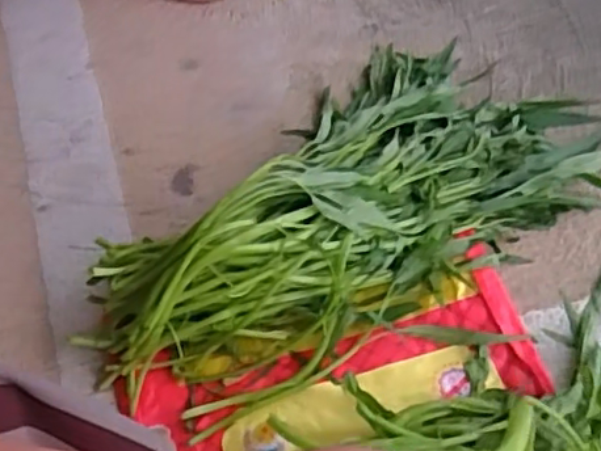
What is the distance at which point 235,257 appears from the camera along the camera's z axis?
2.516ft

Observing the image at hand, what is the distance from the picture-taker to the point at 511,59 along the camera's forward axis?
1048mm

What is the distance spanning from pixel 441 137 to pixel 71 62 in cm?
49.8

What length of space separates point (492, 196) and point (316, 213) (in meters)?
0.24

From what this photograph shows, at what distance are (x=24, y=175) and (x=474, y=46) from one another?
2.024 ft

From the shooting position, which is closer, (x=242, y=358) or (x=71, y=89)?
(x=242, y=358)

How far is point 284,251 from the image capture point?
2.544ft

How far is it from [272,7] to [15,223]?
1.522 ft

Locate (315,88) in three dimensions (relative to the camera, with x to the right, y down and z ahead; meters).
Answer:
(0.020, -0.180, 1.023)

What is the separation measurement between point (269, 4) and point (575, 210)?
1.643ft

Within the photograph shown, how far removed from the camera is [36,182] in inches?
37.29

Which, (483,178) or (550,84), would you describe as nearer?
(483,178)

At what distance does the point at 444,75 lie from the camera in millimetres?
1031

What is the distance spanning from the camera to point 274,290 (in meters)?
0.79

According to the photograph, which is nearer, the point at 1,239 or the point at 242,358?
the point at 242,358

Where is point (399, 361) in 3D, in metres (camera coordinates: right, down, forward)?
(0.106, 0.146, 0.833)

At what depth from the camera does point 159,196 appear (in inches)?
37.18

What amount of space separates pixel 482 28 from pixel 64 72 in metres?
0.57

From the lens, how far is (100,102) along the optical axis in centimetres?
100.4

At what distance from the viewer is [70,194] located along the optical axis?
94.1 centimetres

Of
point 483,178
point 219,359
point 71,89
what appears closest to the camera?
point 219,359

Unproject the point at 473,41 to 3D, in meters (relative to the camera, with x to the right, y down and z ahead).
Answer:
(0.234, -0.251, 1.070)

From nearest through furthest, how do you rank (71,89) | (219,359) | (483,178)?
(219,359) < (483,178) < (71,89)
